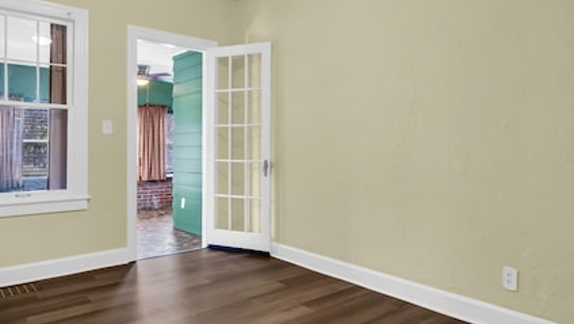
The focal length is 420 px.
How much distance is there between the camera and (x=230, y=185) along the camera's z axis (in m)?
4.44

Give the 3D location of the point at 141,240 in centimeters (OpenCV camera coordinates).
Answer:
(-172, 92, 502)

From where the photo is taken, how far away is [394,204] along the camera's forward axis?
10.1 ft

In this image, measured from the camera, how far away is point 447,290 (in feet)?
9.05

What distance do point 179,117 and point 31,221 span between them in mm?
2600

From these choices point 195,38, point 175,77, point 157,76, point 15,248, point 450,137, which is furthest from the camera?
point 157,76

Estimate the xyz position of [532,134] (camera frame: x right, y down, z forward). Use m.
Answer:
(1.40, -0.16, 2.34)

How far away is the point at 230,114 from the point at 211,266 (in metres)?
1.56

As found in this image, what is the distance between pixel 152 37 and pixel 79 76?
0.78m

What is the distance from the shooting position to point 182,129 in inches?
224

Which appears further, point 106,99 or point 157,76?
point 157,76

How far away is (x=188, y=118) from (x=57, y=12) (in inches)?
88.6

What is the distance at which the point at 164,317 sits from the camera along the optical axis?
8.92 feet

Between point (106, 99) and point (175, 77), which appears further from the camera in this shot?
point (175, 77)

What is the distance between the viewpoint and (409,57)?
2.92m

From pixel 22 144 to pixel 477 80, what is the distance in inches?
139

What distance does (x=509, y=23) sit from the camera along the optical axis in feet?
7.85

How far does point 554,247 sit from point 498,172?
489 mm

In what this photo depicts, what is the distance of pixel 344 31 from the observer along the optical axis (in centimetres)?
340

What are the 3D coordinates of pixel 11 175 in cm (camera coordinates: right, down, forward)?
(-224, 10, 343)

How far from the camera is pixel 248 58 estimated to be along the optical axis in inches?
170

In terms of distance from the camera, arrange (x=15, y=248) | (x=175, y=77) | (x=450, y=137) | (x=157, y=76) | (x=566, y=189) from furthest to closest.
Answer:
(x=157, y=76) → (x=175, y=77) → (x=15, y=248) → (x=450, y=137) → (x=566, y=189)

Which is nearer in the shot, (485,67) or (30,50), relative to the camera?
(485,67)
